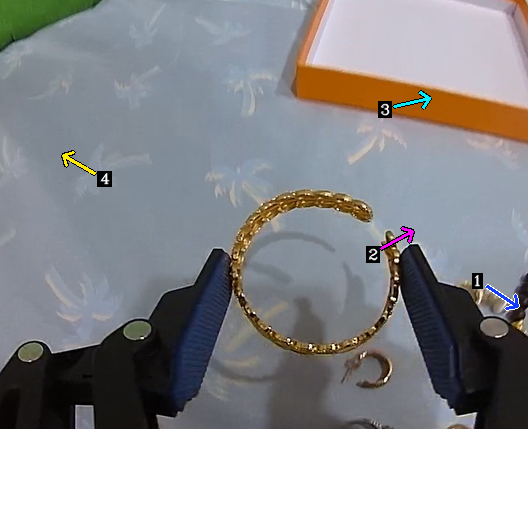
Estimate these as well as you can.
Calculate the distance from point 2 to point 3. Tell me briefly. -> 3.7 in
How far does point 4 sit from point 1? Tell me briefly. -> I'd say 11.2 in.
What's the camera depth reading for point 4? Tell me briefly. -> Looks like 9.2 in.
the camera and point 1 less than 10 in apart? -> Yes
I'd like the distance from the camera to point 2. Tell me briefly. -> The depth is 7.6 in.
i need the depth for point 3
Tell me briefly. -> Point 3 sits about 8.9 in away.
